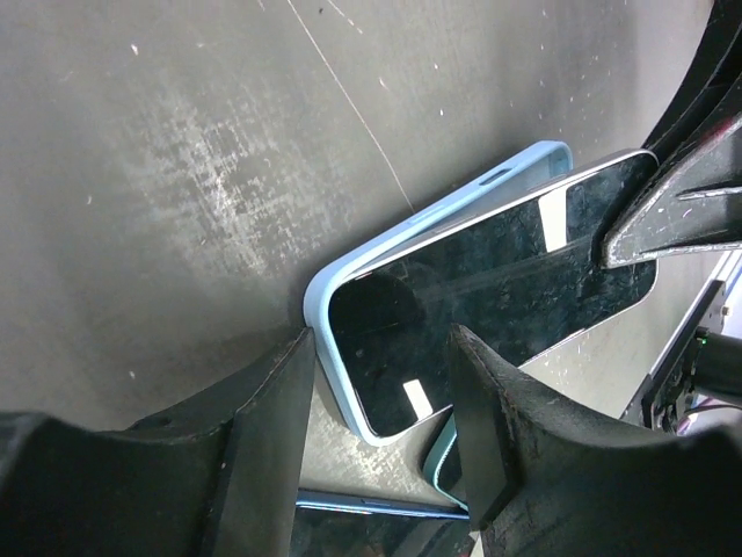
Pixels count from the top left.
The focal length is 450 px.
Operator: Is the light blue case seen at (547,159) most distant from the left or right edge of the photo?
Robot: left
Operator: To lose sight of the phone seen at (516,275) as quickly as possible by panning, which way should the camera go, left or right?
Robot: left
